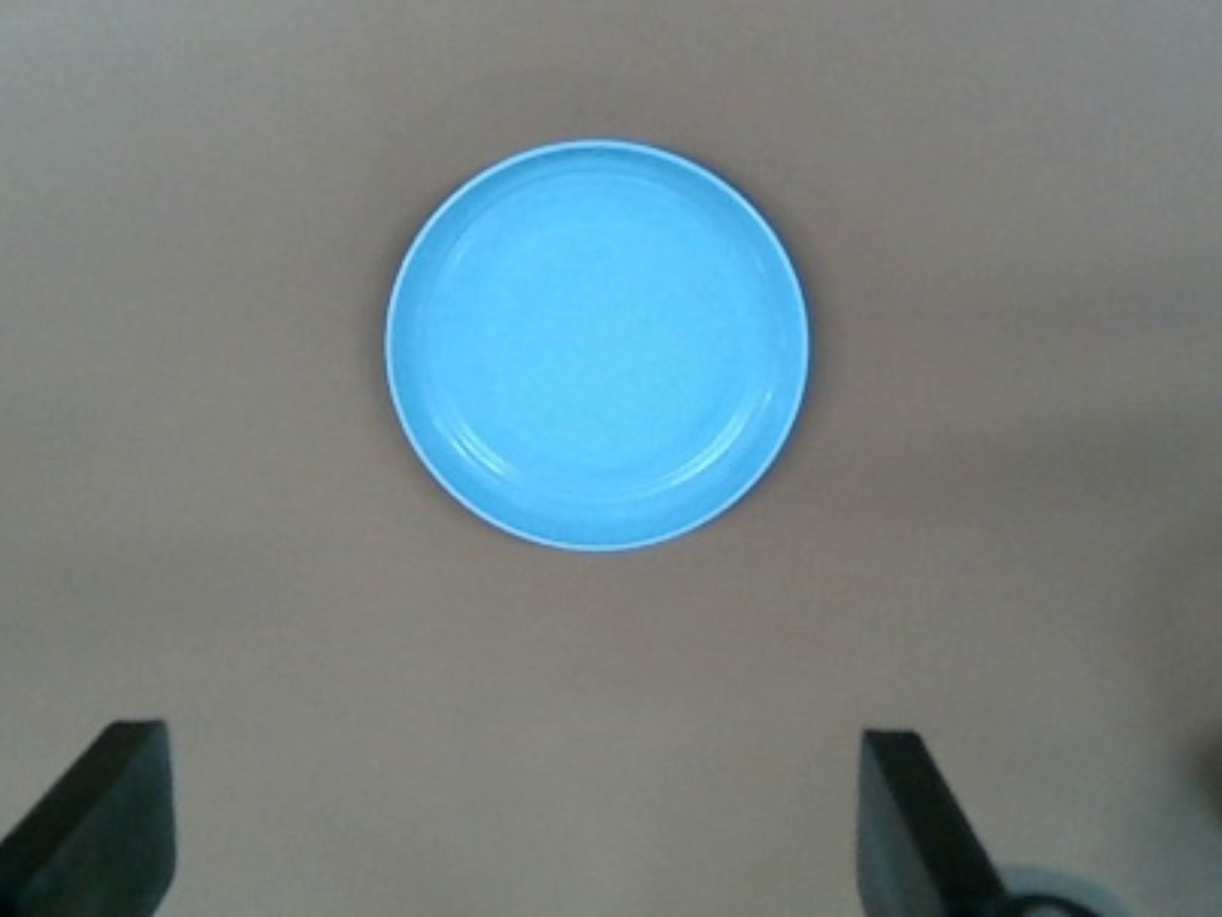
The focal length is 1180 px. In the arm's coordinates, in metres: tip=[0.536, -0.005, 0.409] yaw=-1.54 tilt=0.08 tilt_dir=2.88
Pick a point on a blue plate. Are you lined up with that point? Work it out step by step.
Blue plate: pixel (600, 346)
Where the gripper would land: (591, 291)
Error right in the picture: about 0.003 m
Error up in the picture: about -0.027 m
Picture right, in the arm's axes = (cos(yaw), sin(yaw)) = (cos(-1.54), sin(-1.54)) = (0.031, -1.000)
Picture up, in the arm's axes = (-sin(yaw), cos(yaw)) = (1.000, 0.031)
Move = error right * picture right + error up * picture up = 0.003 * (0.031, -1.000) + (-0.027) * (1.000, 0.031) = (-0.027, -0.004) m
New position = tip + move = (0.536, -0.005) + (-0.027, -0.004) = (0.509, -0.009) m
Distance to move = sqrt((-0.027)^2 + (-0.004)^2) = 0.027 m
Lined up (within 0.02 m)? 0.027 >= 0.02, so no
